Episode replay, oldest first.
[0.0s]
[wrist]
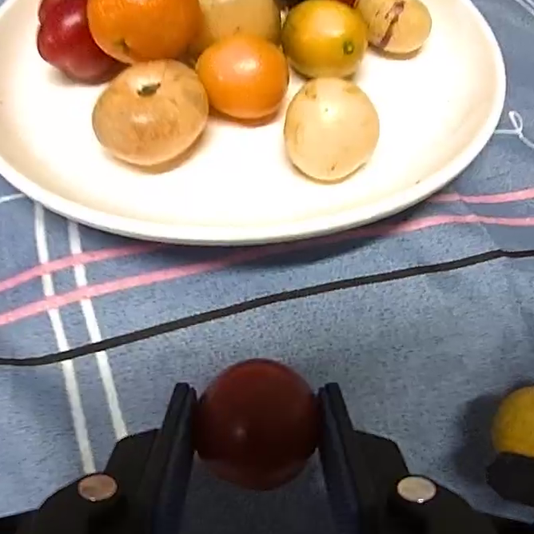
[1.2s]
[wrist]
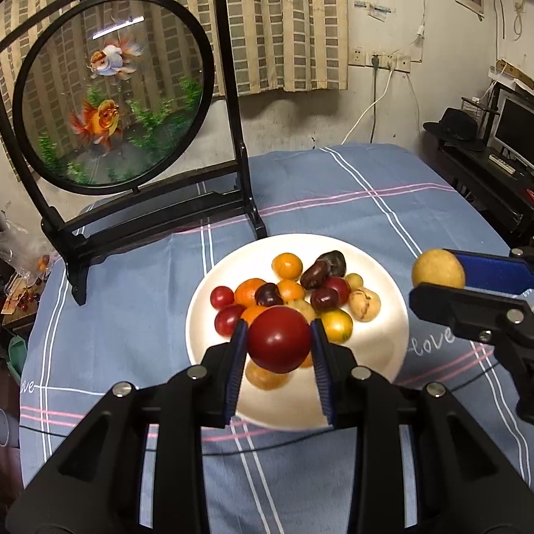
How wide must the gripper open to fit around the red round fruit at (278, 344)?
2.9 cm
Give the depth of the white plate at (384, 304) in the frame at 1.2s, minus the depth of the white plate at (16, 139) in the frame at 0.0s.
10.5 cm
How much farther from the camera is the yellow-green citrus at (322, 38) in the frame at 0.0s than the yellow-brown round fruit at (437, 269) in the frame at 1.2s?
9.7 cm
